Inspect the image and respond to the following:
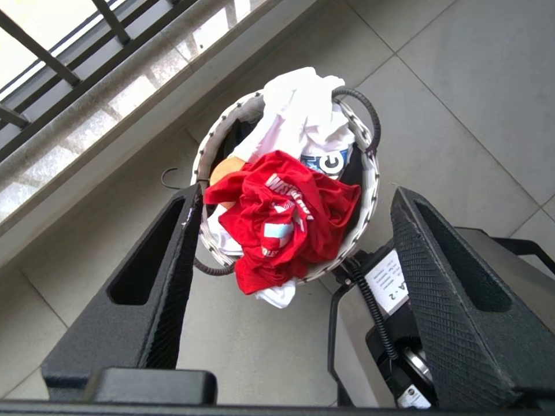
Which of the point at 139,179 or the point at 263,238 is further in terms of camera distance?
the point at 139,179

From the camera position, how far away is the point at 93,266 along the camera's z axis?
1.05m

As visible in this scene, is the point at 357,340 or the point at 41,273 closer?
the point at 357,340

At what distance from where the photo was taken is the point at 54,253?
1.05 m

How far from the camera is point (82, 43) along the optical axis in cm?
72.7

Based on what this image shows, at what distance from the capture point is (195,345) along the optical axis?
0.99 metres

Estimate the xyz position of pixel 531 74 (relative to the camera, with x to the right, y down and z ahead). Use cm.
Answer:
(76.0, -40.3, 114.9)

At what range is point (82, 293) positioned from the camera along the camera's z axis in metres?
1.05

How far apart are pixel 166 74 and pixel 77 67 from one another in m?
0.18

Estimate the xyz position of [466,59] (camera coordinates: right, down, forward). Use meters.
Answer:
(0.559, -0.443, 1.131)

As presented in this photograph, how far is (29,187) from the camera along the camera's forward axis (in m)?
0.78

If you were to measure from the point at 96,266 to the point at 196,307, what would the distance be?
0.32 m

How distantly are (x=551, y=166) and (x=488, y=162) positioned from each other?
196 mm

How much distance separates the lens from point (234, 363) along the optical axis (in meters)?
1.00

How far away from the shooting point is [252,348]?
1.01 m

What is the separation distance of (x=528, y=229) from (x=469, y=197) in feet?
0.64
